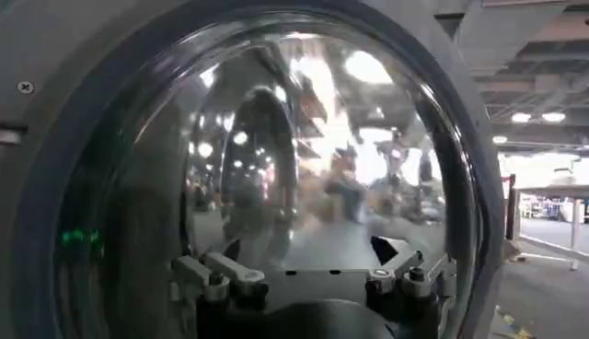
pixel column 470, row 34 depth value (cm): 526.5
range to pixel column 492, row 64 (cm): 647.7
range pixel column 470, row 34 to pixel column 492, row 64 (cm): 169.5
